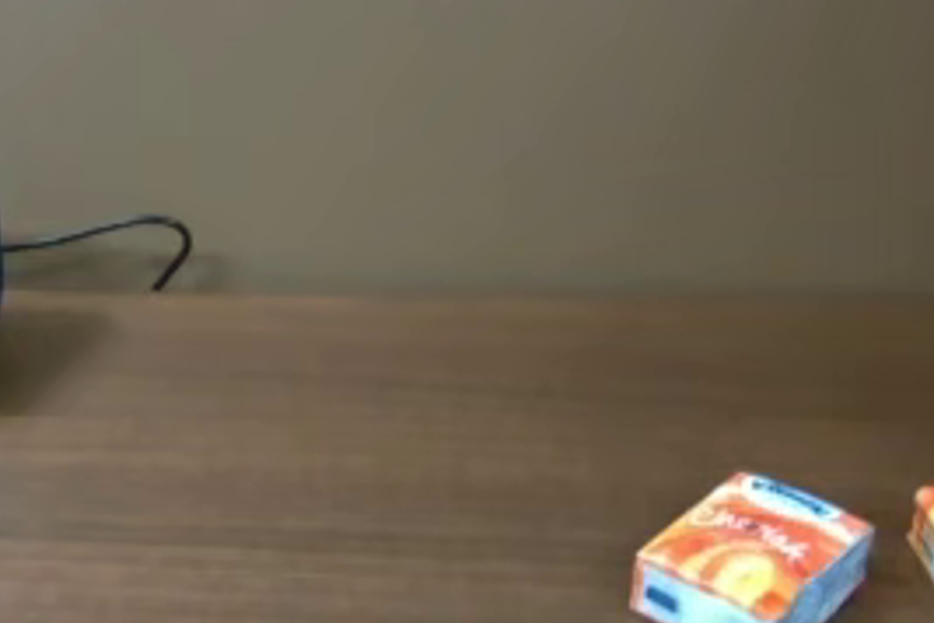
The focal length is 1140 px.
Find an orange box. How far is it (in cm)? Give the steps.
Position in the image: (750, 568)
Edge pixels: (671, 528), (833, 609)
Apparent size = √((833 - 671)² + (609 - 528)²) = 181 px
True size ≈ 5.8 cm
Depth = focal length · true size / apparent size = 1140 · 5.8 / 181 = 36.5 cm
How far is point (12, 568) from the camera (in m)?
0.416
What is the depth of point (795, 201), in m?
0.615
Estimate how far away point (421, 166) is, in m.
0.616
